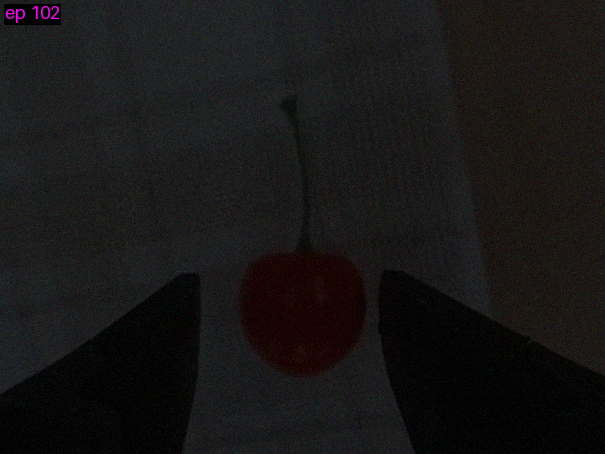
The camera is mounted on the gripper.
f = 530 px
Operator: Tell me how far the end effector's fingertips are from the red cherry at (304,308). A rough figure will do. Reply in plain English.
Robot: It measures 1 cm.
